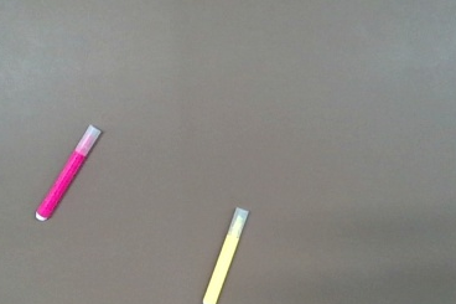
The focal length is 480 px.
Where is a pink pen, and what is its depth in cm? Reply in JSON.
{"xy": [76, 161], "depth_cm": 58.2}
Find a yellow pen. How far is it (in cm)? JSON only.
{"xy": [241, 214], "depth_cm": 58.6}
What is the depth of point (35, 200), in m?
0.60
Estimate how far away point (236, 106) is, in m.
0.57
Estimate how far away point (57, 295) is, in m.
0.62
